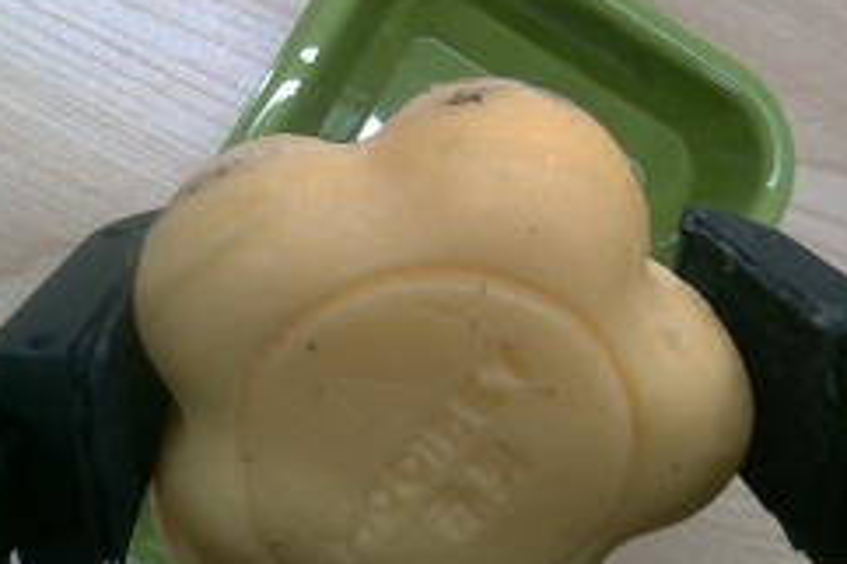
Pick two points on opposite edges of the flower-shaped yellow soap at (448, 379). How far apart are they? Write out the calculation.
Real size ~ 5.6 cm
Edges: (158, 464), (706, 305)
Size in the image = sqrt((706 - 158)**2 + (464 - 305)**2) = 571 px
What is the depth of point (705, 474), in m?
0.072
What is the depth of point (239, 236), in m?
0.065
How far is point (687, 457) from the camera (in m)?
0.070
